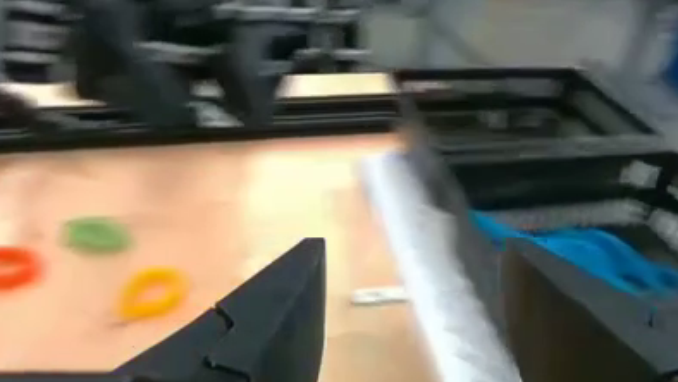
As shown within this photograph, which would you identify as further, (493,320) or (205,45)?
(205,45)

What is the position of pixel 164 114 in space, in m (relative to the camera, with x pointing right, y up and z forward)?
(-0.087, 0.039, 0.280)

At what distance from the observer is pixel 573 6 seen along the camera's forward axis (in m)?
3.898

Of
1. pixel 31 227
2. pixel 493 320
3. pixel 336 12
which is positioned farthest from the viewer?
pixel 336 12

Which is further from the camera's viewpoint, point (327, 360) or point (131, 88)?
point (327, 360)

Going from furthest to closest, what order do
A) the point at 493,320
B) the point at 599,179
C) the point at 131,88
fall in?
the point at 599,179, the point at 131,88, the point at 493,320

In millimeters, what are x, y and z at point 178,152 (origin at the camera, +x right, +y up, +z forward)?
(-185, 45, 647)

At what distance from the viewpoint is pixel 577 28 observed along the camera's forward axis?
3499 millimetres

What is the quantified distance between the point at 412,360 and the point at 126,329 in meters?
0.219

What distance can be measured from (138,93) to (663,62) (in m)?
3.490

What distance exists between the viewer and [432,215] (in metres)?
0.340

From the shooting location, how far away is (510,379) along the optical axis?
0.245 metres

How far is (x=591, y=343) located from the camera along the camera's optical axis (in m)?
0.071

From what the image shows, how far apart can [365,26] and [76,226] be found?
1.941 metres

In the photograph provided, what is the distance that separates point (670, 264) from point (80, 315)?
1.365ft

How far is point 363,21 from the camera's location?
226.3cm

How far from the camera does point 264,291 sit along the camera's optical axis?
8.1cm

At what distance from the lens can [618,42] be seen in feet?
10.898

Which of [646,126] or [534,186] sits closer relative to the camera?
[534,186]

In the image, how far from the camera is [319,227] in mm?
547

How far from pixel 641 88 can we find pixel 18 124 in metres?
3.160

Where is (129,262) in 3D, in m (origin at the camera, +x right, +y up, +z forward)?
(-0.182, -0.062, 0.496)

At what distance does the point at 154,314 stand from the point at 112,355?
4.4 centimetres
